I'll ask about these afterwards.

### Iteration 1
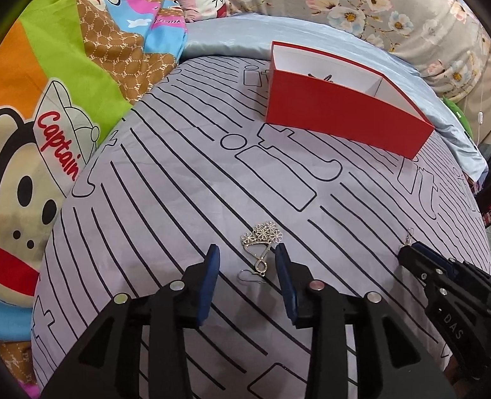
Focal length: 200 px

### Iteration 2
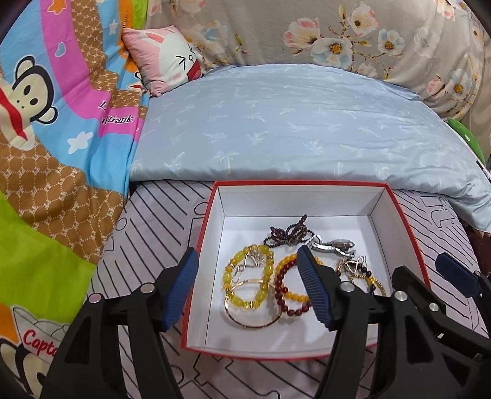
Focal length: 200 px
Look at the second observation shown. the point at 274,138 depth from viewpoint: 34.4 centimeters
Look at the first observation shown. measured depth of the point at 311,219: 14.7 centimeters
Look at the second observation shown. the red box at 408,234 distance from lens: 16.1 centimeters
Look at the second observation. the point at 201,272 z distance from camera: 17.1 centimeters
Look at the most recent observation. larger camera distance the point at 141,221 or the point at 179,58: The point at 179,58
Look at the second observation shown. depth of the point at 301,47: 70.6 centimeters
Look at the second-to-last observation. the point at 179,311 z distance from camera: 6.3 centimeters
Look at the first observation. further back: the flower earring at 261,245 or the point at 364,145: The point at 364,145
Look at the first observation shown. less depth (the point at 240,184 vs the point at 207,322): The point at 207,322
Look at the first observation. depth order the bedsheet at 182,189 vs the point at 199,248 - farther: The bedsheet at 182,189
